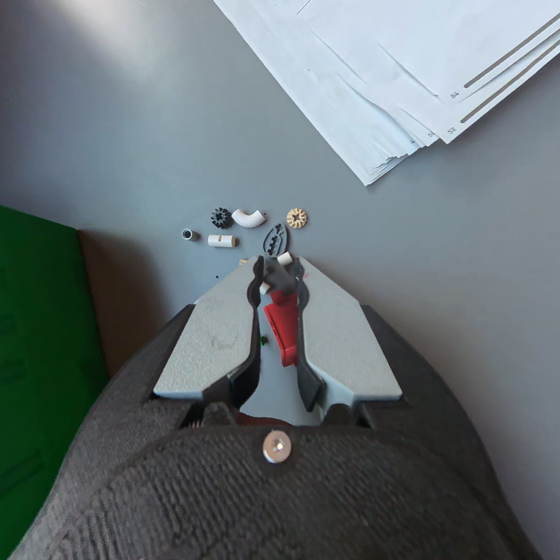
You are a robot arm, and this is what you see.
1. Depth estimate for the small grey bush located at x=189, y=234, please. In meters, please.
0.164 m.
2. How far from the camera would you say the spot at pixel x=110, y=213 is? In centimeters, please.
17.2 cm.
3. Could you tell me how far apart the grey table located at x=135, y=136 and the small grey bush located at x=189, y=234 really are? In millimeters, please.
82 mm.
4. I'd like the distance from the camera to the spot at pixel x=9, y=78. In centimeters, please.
18.2 cm.
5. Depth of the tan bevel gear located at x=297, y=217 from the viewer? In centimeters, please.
15.5 cm.
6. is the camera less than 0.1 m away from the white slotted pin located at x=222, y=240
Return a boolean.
False
